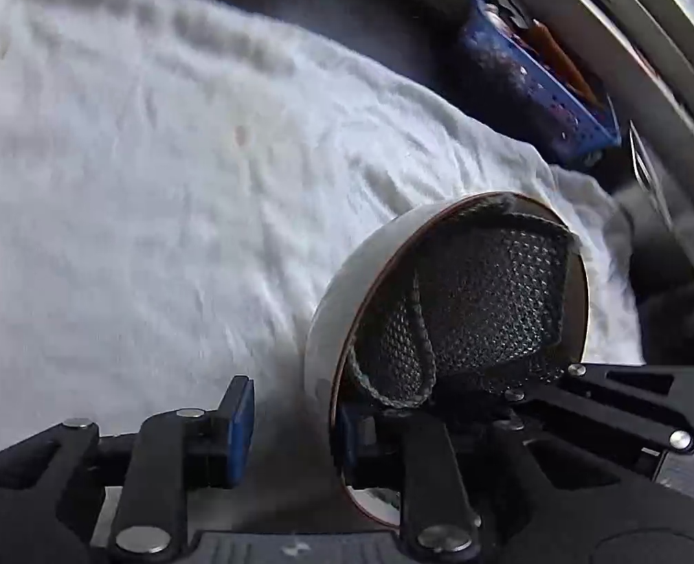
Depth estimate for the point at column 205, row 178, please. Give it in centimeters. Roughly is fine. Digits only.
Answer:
20
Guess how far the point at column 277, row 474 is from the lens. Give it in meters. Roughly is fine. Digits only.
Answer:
0.17
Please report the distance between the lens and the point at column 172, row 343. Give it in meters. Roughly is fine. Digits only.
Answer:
0.17
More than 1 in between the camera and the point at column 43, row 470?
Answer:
Yep.
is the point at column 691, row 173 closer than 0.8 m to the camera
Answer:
Yep.
